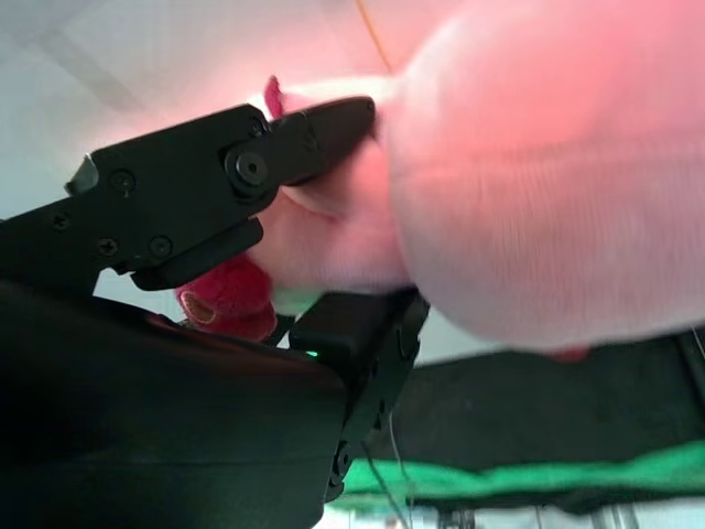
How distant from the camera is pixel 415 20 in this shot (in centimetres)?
13.9

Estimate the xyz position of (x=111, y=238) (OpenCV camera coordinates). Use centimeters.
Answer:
(-3.9, -0.5, 6.9)

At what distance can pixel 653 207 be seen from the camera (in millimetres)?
80

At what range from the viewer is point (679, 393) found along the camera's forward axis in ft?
2.143

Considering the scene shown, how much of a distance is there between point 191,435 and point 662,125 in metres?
0.095

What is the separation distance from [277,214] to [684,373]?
2.540ft

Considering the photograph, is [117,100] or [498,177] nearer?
[498,177]

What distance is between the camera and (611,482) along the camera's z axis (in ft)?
2.321

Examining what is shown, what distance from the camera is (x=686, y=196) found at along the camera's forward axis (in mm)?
78

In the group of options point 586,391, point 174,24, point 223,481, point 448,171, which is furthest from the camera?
point 586,391

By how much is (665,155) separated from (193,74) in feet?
0.465

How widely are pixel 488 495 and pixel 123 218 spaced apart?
0.941 m

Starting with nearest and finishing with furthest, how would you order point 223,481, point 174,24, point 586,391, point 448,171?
point 223,481, point 448,171, point 174,24, point 586,391

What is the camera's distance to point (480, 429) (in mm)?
822

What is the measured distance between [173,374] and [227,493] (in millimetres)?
23

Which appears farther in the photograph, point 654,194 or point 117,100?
point 117,100

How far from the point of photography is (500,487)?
0.799m

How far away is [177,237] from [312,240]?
4.1 centimetres

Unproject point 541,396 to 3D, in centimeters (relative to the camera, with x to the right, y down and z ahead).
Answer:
(33.5, 23.2, 77.9)

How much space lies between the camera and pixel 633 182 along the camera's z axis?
80mm

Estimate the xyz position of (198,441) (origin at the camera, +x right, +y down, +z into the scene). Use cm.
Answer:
(-2.3, 2.6, 6.4)

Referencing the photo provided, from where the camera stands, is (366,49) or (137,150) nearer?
(137,150)

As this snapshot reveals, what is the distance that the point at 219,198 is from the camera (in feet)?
0.269
